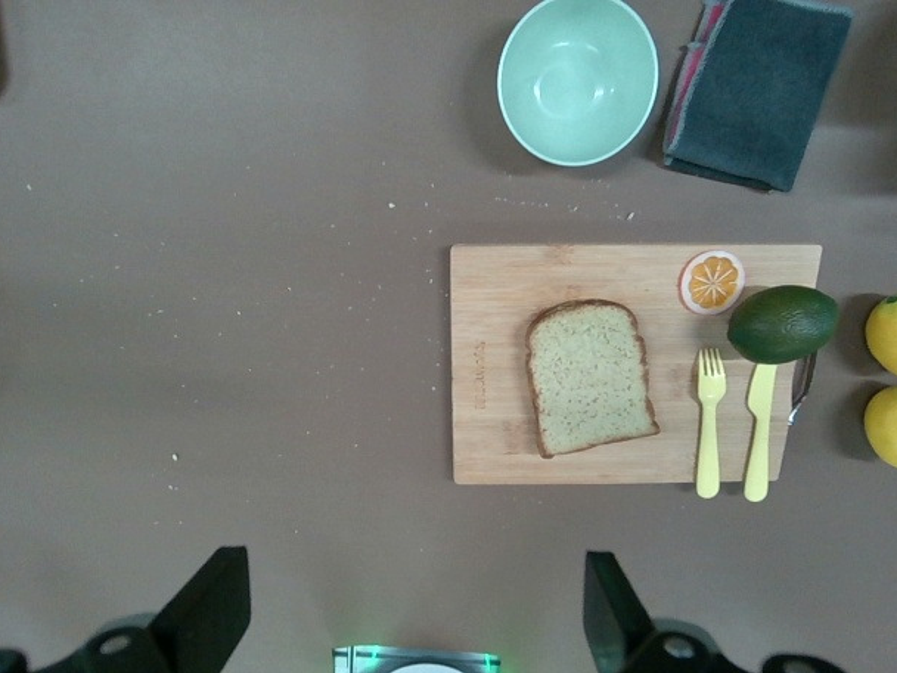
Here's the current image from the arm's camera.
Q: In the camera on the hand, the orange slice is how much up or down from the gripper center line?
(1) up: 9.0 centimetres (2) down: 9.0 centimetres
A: (1) up: 9.0 centimetres
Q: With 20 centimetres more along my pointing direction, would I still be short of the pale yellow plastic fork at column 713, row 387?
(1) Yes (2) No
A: (1) Yes
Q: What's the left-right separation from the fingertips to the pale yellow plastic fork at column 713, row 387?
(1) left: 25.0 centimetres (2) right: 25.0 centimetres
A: (2) right: 25.0 centimetres
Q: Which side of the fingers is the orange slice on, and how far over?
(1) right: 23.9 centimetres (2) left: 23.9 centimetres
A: (1) right: 23.9 centimetres
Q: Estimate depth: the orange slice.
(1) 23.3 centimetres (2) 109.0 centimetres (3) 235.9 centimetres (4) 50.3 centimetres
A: (4) 50.3 centimetres
